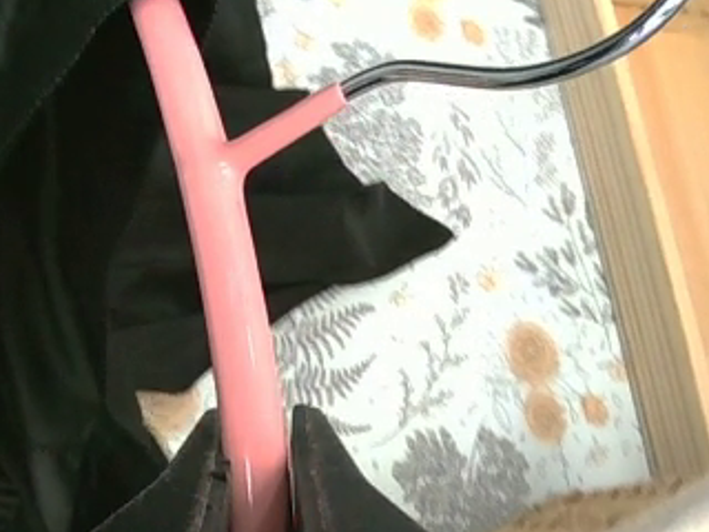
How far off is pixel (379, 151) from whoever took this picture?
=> about 56.3 centimetres
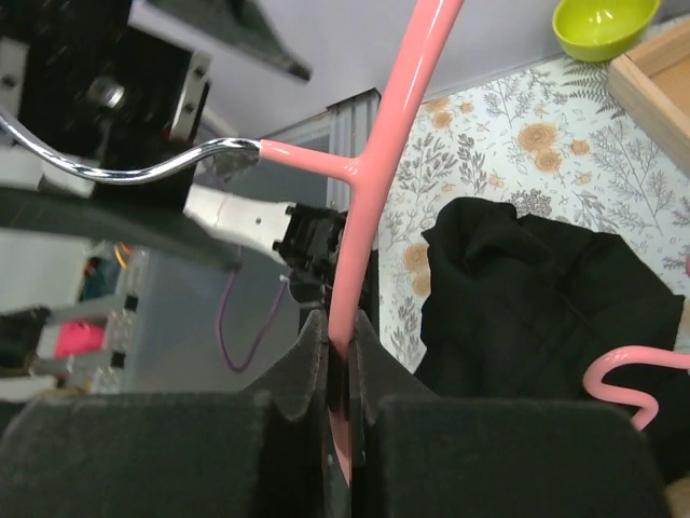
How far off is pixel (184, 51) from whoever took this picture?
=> about 22.6 centimetres
